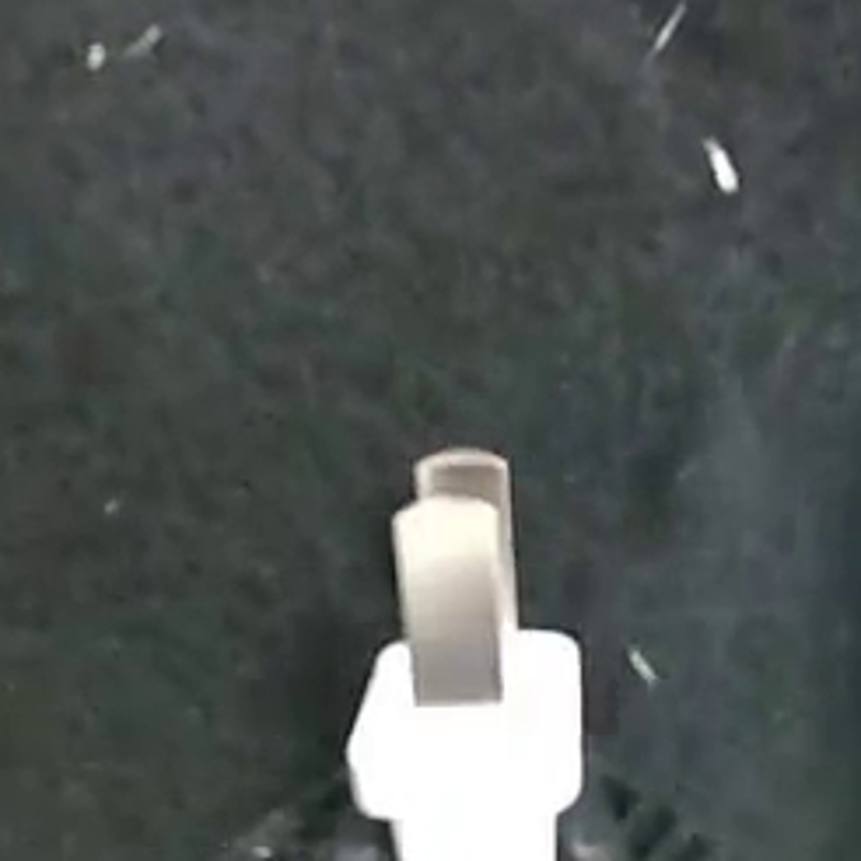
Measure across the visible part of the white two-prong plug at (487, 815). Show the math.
True size ≈ 1.4 cm
Edges: (362, 815), (561, 815)
Size in pixels = 561 − 362 = 199 px
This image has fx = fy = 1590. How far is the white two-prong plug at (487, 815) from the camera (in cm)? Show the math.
Distance from the camera = focal length × true size / size in pixels = 1590 × 1.4 / 199 = 11.2 cm
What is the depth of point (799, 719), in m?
0.125
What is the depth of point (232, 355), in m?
0.114
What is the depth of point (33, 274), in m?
0.111
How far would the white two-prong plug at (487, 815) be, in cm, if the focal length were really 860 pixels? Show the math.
Distance from the camera = focal length × true size / size in pixels = 860 × 1.4 / 199 = 6.1 cm
